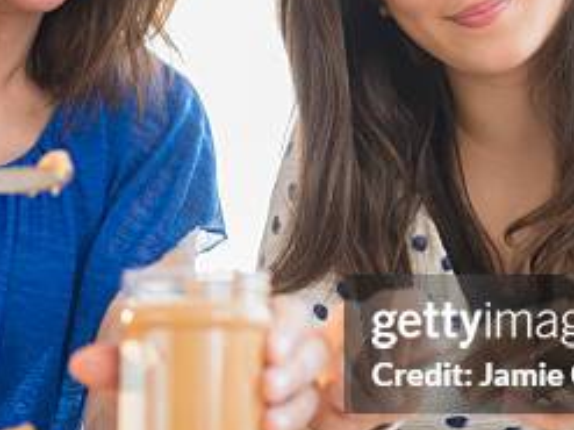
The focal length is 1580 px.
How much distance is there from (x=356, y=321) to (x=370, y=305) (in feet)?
0.11

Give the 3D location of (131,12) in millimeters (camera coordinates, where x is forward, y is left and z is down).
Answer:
(1660, 165, -214)

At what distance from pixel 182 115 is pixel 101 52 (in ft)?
0.39

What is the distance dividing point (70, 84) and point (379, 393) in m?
0.46

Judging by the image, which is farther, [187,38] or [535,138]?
[187,38]

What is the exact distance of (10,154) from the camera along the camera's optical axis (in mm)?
1606

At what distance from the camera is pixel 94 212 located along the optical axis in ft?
5.39

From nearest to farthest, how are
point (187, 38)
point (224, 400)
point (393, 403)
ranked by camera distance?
1. point (224, 400)
2. point (393, 403)
3. point (187, 38)

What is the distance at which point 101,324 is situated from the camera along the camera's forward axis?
4.96 feet

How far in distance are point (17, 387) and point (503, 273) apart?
0.53 m

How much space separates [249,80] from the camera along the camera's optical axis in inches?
385

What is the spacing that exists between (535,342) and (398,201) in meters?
0.21

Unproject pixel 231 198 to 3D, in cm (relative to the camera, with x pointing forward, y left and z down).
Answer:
(960, 34, -10)

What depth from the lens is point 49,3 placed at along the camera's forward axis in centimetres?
155

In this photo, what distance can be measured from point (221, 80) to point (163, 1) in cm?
810

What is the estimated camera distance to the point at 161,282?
0.87 m

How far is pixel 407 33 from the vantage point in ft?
5.62

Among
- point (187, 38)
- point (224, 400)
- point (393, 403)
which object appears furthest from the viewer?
point (187, 38)

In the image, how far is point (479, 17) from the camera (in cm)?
160

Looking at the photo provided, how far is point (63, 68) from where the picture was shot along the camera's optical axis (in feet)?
5.44

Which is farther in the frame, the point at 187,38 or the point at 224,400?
the point at 187,38

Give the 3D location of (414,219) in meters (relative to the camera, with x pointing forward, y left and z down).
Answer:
(1.68, -0.14, 0.00)

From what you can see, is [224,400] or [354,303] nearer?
[224,400]
